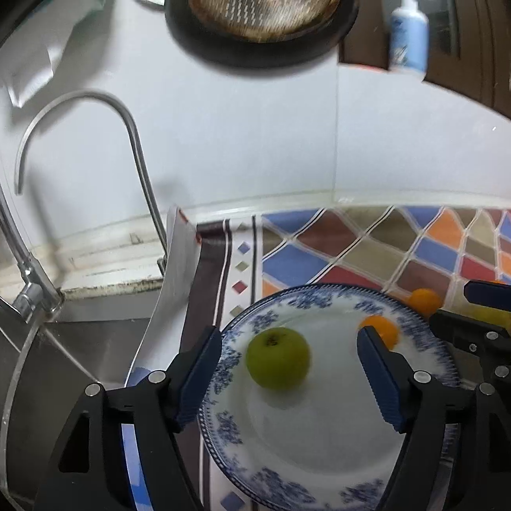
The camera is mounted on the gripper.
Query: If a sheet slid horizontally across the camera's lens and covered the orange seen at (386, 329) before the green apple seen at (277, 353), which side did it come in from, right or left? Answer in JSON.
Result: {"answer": "right"}
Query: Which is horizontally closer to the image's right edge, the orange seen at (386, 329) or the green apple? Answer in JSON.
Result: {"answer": "the orange"}
